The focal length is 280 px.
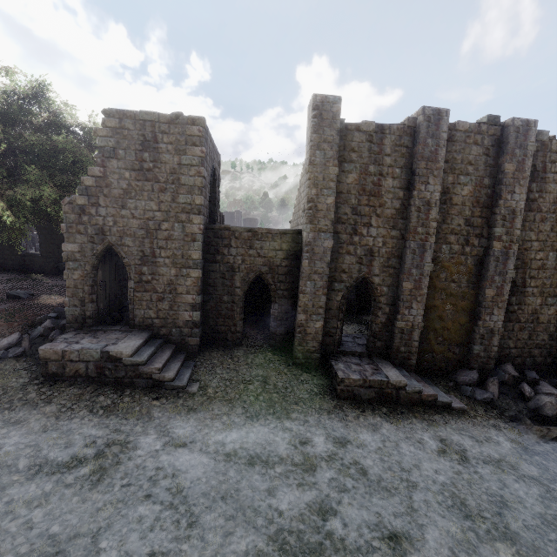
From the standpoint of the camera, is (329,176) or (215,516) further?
(329,176)

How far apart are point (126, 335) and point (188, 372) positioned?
3.31 metres

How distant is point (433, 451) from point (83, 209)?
17308mm

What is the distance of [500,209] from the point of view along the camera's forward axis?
13.4m

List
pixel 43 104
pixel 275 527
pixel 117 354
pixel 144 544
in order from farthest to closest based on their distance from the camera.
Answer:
pixel 43 104
pixel 117 354
pixel 275 527
pixel 144 544

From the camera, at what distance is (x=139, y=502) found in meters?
7.41

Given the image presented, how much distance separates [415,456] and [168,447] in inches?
339

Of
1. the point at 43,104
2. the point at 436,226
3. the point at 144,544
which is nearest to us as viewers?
the point at 144,544

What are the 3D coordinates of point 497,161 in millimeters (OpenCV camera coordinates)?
(10543, -5638, 13414)

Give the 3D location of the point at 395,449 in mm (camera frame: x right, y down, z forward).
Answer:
(4285, 6261, 10195)

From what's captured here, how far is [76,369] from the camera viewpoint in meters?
10.9

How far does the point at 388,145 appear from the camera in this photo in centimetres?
1307

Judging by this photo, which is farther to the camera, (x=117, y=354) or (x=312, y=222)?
(x=312, y=222)

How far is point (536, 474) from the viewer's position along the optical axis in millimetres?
10039

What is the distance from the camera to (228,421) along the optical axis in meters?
10.4

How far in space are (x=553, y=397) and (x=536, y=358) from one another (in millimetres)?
2967

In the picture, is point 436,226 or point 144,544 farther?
point 436,226

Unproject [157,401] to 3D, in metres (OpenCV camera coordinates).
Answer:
(-4.63, 4.73, 10.69)

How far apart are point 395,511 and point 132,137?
54.3ft

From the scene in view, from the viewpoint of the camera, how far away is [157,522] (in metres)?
7.02

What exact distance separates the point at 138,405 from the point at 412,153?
16.0 metres

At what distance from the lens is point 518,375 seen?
14023 mm

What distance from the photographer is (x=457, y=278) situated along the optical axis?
46.5ft
